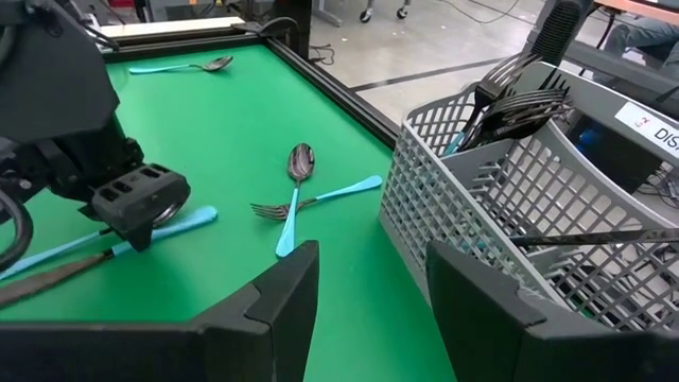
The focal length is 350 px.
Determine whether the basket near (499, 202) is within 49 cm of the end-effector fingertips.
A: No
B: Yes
B
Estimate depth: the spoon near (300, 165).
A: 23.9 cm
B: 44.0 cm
B
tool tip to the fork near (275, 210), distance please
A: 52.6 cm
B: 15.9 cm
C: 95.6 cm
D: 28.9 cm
D
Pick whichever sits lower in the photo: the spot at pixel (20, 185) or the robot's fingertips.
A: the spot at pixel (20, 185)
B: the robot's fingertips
B
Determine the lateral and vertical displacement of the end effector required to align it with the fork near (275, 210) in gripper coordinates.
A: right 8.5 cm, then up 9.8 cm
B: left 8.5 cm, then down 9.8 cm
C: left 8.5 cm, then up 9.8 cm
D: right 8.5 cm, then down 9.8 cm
B
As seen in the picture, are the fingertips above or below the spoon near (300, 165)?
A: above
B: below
B
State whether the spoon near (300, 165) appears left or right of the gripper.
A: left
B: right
A
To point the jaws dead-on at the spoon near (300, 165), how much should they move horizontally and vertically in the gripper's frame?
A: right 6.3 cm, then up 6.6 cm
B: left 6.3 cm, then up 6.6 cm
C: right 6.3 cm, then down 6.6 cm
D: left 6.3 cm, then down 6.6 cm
D
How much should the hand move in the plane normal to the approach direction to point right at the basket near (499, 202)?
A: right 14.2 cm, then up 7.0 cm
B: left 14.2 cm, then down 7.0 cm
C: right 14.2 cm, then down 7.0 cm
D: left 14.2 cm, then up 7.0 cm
C
